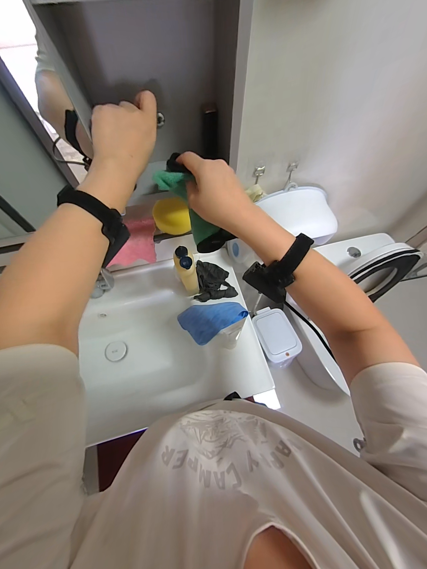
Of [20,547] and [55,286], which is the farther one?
[55,286]

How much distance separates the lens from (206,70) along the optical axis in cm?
32.8

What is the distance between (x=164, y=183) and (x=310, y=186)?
470 mm

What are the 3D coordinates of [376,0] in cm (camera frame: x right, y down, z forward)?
(25.7, -45.0, 34.0)

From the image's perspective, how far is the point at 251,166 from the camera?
0.527m

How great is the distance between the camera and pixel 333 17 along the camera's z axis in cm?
34.8

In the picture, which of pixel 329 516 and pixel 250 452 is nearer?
pixel 329 516

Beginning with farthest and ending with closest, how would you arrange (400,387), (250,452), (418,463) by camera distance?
(250,452)
(400,387)
(418,463)

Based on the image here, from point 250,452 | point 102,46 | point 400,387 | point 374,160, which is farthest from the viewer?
point 374,160

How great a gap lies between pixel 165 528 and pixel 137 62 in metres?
0.528

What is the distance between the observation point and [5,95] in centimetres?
112.9

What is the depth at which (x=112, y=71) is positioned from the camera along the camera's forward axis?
31.0 centimetres

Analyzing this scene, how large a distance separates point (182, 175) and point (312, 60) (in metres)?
0.347

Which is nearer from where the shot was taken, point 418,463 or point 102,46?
point 418,463

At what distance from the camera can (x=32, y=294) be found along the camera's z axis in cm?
17.9

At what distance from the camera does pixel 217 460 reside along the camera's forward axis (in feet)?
0.803

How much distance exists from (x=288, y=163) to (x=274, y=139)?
0.263 feet

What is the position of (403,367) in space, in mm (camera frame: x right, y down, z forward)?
(192, 84, 218)

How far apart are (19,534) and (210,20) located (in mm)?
516

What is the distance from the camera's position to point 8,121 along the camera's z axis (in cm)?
110.5

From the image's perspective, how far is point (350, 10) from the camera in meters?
0.345

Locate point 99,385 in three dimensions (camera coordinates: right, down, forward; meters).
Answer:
(-0.389, 0.344, 0.732)

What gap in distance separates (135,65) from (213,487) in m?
0.539
